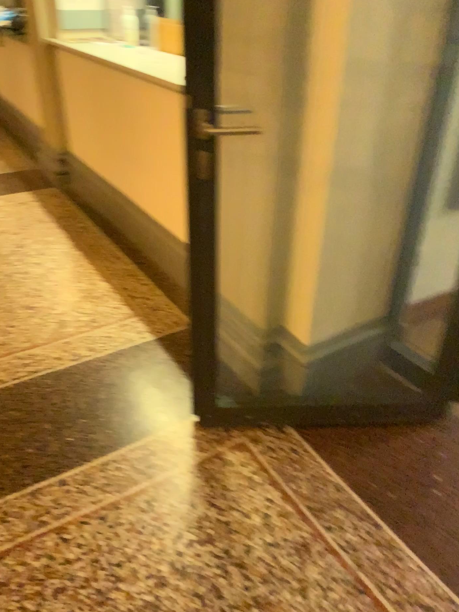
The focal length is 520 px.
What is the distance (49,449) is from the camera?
5.80 feet

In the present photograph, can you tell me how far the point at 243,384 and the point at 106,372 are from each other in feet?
1.87

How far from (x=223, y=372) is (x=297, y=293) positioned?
0.42m

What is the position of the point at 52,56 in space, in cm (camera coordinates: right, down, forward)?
(-126, -177, 369)

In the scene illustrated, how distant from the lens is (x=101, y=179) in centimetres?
350

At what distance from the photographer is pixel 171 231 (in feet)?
8.81

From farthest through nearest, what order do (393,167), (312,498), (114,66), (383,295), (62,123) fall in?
(62,123), (114,66), (383,295), (393,167), (312,498)

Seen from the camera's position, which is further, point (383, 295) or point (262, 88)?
point (383, 295)

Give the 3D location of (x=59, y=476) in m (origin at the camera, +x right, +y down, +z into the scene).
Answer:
(-0.54, 0.55, 1.68)

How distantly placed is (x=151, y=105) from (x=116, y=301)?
988 millimetres

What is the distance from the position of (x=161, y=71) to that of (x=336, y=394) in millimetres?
1762

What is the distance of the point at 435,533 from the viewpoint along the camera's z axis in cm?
153

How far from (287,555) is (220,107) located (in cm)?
121

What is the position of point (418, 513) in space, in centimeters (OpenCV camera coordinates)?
(57, 63, 159)

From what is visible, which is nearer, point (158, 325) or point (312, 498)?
point (312, 498)

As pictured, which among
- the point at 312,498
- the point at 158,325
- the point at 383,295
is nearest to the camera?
the point at 312,498

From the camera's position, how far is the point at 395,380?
6.65ft

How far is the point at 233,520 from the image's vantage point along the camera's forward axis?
1552 millimetres

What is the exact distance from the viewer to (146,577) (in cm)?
140

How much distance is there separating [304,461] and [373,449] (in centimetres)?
25

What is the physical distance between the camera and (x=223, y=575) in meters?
1.41

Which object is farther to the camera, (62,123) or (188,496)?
(62,123)

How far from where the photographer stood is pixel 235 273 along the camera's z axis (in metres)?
2.06
